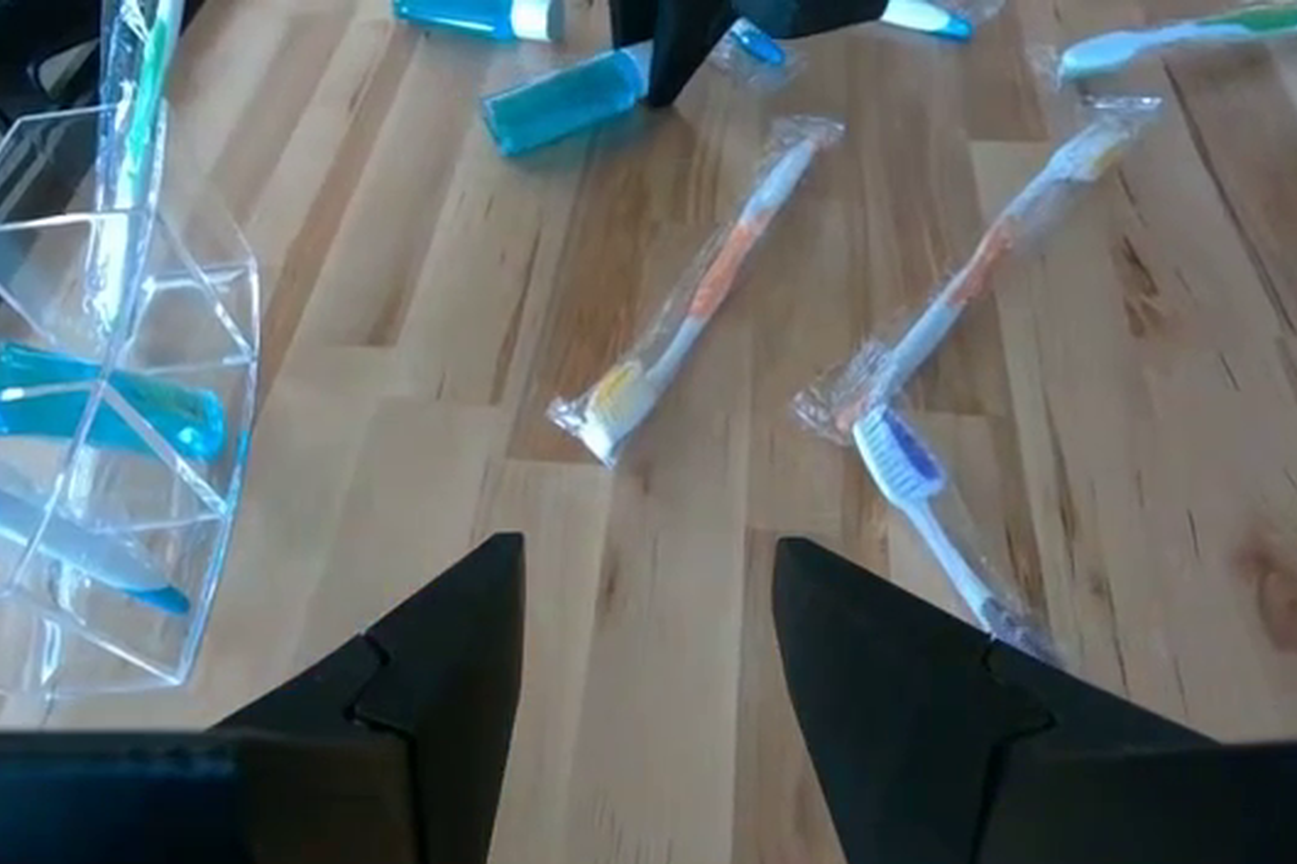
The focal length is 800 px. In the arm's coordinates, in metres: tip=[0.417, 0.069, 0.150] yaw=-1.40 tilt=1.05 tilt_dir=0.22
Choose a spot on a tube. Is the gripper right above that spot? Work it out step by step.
Tube: at (50, 390)
Going straight down, the gripper lands at: (667, 832)
Gap right in the picture ≈ -0.170 m
Gap up in the picture ≈ 0.103 m
Picture right, in the arm's axes = (cos(yaw), sin(yaw)) = (cos(-1.40), sin(-1.40)) = (0.170, -0.985)
Picture up, in the arm's axes = (-sin(yaw), cos(yaw)) = (0.985, 0.170)
Move = gap right * picture right + gap up * picture up = -0.170 * (0.170, -0.985) + 0.103 * (0.985, 0.170) = (0.073, 0.185) m
Goal = tip + move = (0.417, 0.069) + (0.073, 0.185) = (0.490, 0.254) m
Distance to move = sqrt(0.073^2 + 0.185^2) = 0.199 m
Lined up (within 0.02 m)? 0.199 >= 0.02, so no
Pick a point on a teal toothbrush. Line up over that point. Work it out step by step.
Teal toothbrush: at (148, 74)
Going straight down, the gripper lands at: (667, 832)
Gap right in the picture ≈ -0.151 m
Gap up in the picture ≈ 0.200 m
Picture right, in the arm's axes = (cos(yaw), sin(yaw)) = (cos(-1.40), sin(-1.40)) = (0.170, -0.985)
Picture up, in the arm's axes = (-sin(yaw), cos(yaw)) = (0.985, 0.170)
Move = gap right * picture right + gap up * picture up = -0.151 * (0.170, -0.985) + 0.200 * (0.985, 0.170) = (0.171, 0.183) m
Goal = tip + move = (0.417, 0.069) + (0.171, 0.183) = (0.588, 0.252) m
Distance to move = sqrt(0.171^2 + 0.183^2) = 0.250 m
Already lined up (within 0.02 m)? 0.250 >= 0.02, so no
